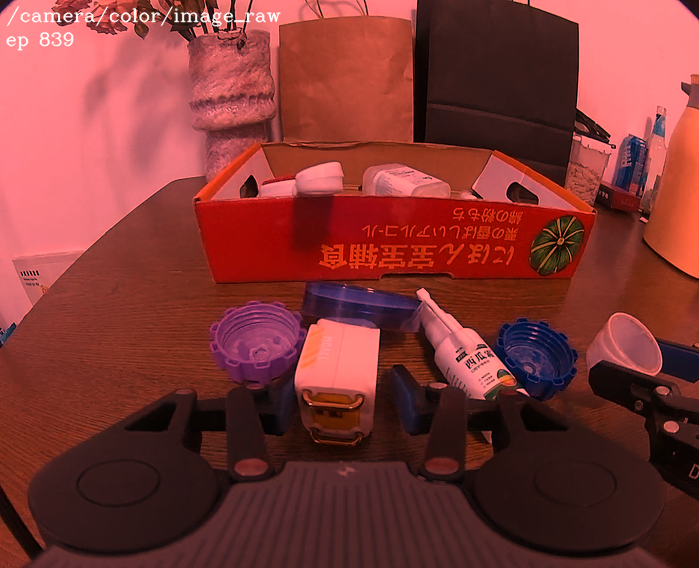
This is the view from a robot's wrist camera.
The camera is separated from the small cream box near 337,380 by 4.6 inches.
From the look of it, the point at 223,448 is 5.2 inches from the camera.
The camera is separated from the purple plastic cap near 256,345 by 6.5 inches.
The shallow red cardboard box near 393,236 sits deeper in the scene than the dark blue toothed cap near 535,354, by 2.2 inches.
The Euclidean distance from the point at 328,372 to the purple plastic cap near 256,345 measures 2.4 inches.
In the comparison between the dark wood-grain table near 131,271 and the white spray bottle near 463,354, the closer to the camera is the white spray bottle.
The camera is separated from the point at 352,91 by 16.0 inches.
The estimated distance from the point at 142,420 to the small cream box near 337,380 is 2.7 inches.
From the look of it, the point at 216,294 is 9.1 inches from the camera.
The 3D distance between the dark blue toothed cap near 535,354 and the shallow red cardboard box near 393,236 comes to 4.8 inches.
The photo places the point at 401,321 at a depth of 6.3 inches.
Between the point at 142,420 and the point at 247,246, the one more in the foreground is the point at 142,420.
